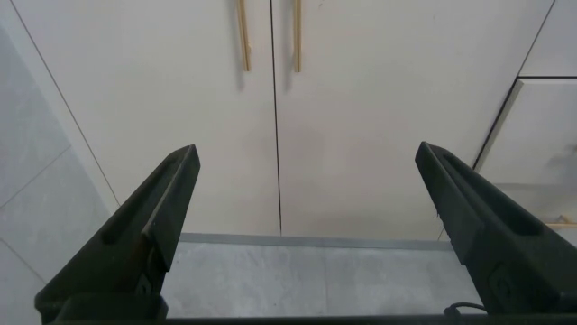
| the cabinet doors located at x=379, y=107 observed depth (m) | 0.530 |
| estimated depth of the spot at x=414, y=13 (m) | 0.433 |
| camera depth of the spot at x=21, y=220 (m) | 0.520 |
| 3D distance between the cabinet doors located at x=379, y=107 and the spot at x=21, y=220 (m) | 0.673 |
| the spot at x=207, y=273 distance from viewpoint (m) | 0.808 |
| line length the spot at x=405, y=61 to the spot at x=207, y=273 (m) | 0.703 |
